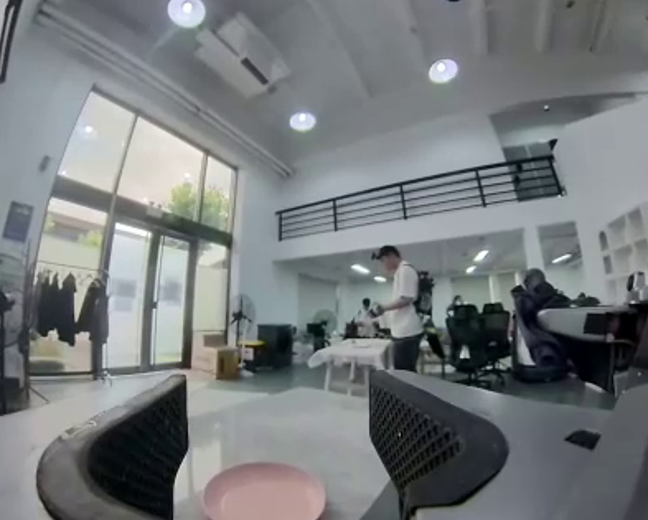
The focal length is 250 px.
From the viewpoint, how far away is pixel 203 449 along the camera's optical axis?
1.799ft

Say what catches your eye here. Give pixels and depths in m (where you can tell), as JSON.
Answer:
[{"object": "pink plate", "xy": [266, 499]}, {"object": "table", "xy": [287, 416], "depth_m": 0.847}]

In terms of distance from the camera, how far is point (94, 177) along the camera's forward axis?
8.384 ft

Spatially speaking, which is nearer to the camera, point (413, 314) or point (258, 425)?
point (258, 425)

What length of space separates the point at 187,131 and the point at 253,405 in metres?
4.826

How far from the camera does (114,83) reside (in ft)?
8.428

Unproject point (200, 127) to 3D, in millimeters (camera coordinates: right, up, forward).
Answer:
(-2313, 2578, 4099)

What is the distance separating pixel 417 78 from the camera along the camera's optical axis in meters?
4.782

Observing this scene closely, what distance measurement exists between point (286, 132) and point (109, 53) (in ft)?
14.185

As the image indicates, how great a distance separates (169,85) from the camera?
9.948ft

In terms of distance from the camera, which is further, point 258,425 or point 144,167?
point 144,167

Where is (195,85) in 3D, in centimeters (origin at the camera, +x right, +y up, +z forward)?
(-234.7, 339.0, 378.7)

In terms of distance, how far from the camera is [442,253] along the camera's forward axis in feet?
17.842

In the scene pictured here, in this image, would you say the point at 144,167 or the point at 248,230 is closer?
the point at 144,167

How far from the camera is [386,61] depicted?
14.421 ft

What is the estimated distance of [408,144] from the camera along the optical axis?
5061mm

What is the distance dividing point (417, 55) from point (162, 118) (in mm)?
5131

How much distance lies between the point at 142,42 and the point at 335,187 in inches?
188.45
